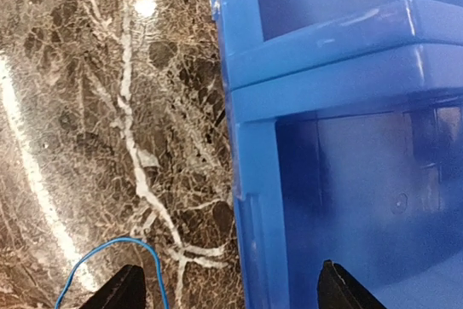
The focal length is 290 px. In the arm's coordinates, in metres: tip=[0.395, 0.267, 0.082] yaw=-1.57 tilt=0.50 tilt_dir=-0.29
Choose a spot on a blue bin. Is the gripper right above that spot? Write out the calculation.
Blue bin: pixel (367, 36)
Spot straight below the gripper: (214, 229)
Gap right in the image ≈ 0.027 m
Gap up in the image ≈ 0.074 m
Image right, in the arm's axes = (cos(yaw), sin(yaw)) = (cos(-1.57), sin(-1.57)) = (0.001, -1.000)
Image up, in the arm's axes = (-sin(yaw), cos(yaw)) = (1.000, 0.001)
Move = gap right * image right + gap up * image up = 0.027 * (0.001, -1.000) + 0.074 * (1.000, 0.001) = (0.074, -0.027) m
Target = tip + move = (0.395, 0.267) + (0.074, -0.027) = (0.469, 0.240) m
Length of the move = sqrt(0.074^2 + (-0.027)^2) = 0.079 m
Lined up (within 0.02 m)? 0.079 >= 0.02, so no
